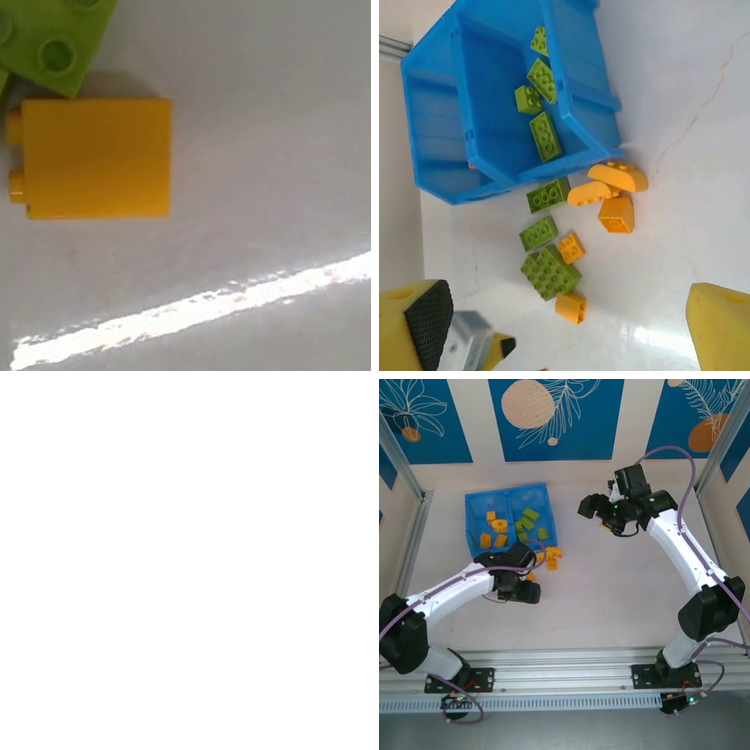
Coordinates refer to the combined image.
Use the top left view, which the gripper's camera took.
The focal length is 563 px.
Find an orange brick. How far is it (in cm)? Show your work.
Position in the image: (96, 157)
Endpoints: (22, 158), (170, 158)
Size in pixels = 170 − 22 = 148 px
True size ≈ 3.8 cm
Distance = focal length × true size / size in pixels = 563 × 3.8 / 148 = 14.5 cm
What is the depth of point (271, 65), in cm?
16.0
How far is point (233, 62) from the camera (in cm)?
15.9
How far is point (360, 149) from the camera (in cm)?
17.1
